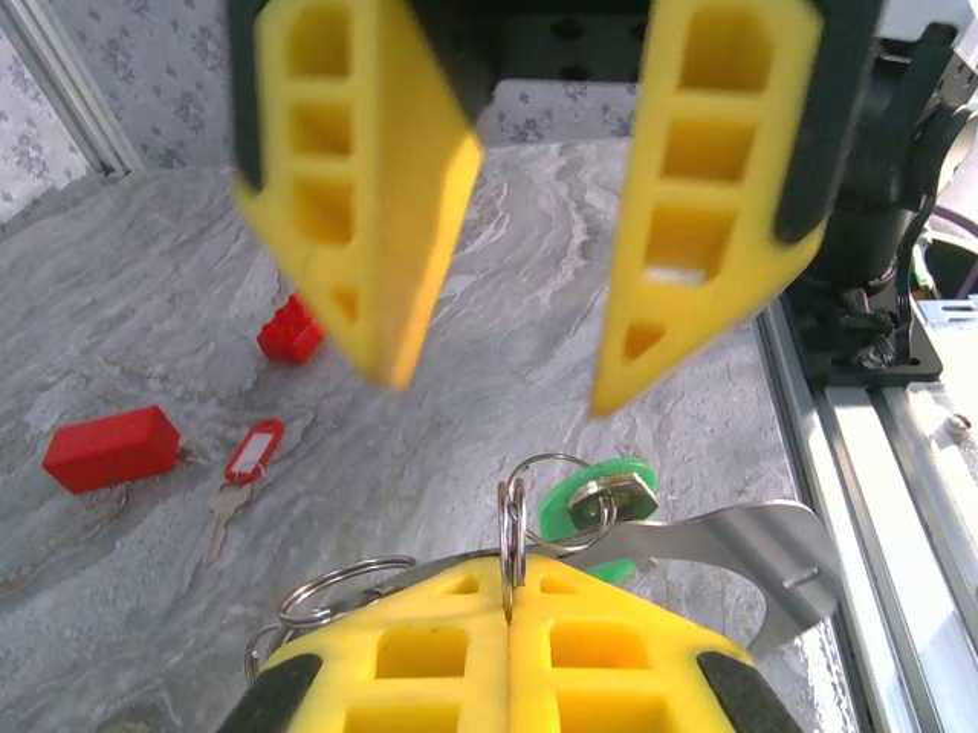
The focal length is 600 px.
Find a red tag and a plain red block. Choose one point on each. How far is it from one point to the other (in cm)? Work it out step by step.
Red tag: pixel (249, 461), depth ≈ 34.7 cm
Plain red block: pixel (107, 451), depth ≈ 33.3 cm
Offset across the image ≈ 7.5 cm
Depth offset = 34.7 − 33.3 = 1.4 cm
Distance = √(offset across the image² + depth offset²) = √(7.5² + 1.4²) = 7.6 cm
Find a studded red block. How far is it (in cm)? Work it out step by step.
Pixel: (291, 336)
Opposite edges: (274, 320), (311, 356)
Apparent span = √((311 − 274)² + (356 − 320)²) = 52 px
True span ≈ 3.6 cm
Depth = focal length × true span ÷ apparent span = 600 × 3.6 ÷ 52 = 41.5 cm
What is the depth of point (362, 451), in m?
0.35
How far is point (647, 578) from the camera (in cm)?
27.1
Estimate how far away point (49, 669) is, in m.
0.28
